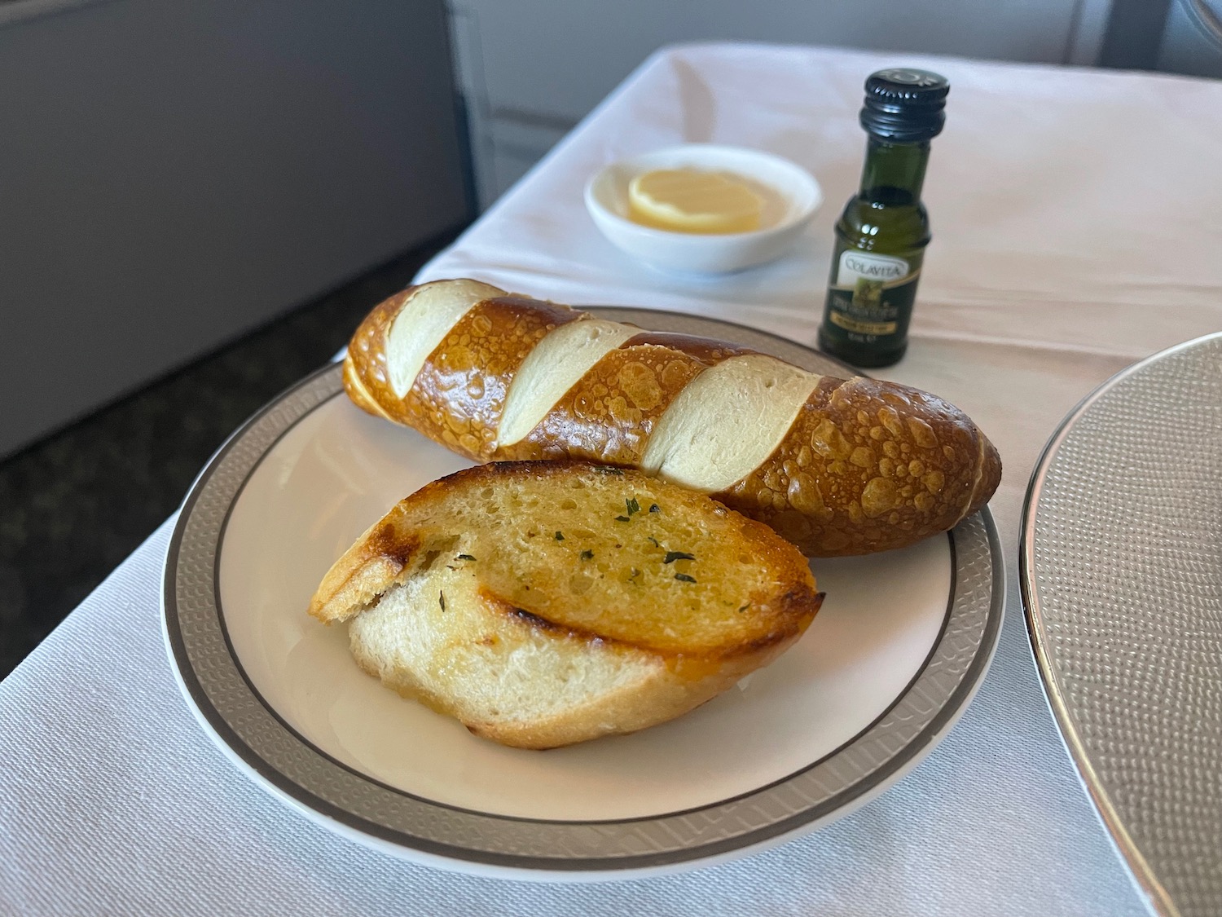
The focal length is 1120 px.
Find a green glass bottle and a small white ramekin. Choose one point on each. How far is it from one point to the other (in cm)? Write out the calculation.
Green glass bottle: at (885, 222), depth ≈ 29.1 cm
Small white ramekin: at (705, 246), depth ≈ 33.9 cm
Difference in the image plane ≈ 4.3 cm
Depth difference = 33.9 - 29.1 = 4.8 cm
Total distance = sqrt(difference in the image plane^2 + depth difference^2) = sqrt(4.3^2 + 4.8^2) = 6.4 cm
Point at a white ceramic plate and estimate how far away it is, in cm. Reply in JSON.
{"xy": [573, 792], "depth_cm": 20.6}
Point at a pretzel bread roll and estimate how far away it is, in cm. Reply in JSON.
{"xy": [671, 412], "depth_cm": 25.3}
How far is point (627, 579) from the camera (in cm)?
23.0
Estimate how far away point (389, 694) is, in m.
0.23
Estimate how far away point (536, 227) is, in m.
0.39
